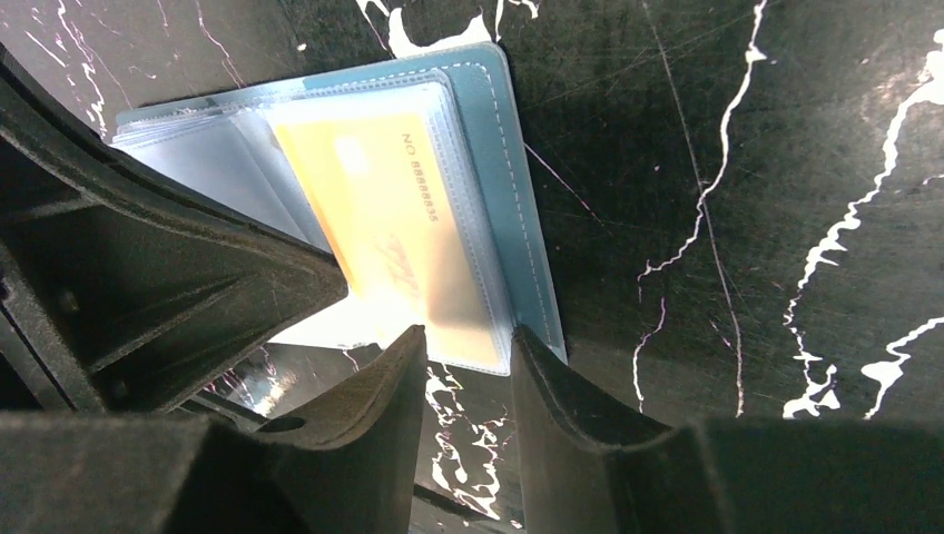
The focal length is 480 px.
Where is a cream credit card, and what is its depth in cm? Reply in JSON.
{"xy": [362, 160], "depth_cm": 13.6}
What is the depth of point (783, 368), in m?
0.125
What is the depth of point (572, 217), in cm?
12.4
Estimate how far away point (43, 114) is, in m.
0.110
